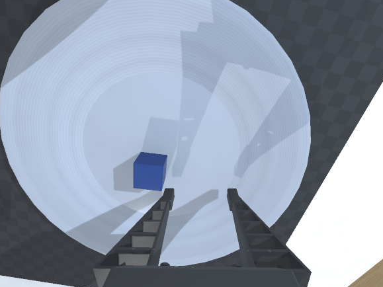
A straight line from the cube at <149, 171> to the plate at <157, 100> would be 6.0 cm long.
Measured in 3D, the distance from the surface at <179, 161> to the surface at <209, 197> is 5.2 cm.
Taking depth into account, the surface at <53, 106> and the surface at <263, 128> are 17.5 cm apart.
The estimated depth of the plate at <157, 100> from the camera is 15.9 cm.
Between the surface at <0, 257> and the surface at <209, 197>, the one that comes first in depth is the surface at <209, 197>.
Looking through the camera, the cube at <149, 171> is about 15.6 cm away.
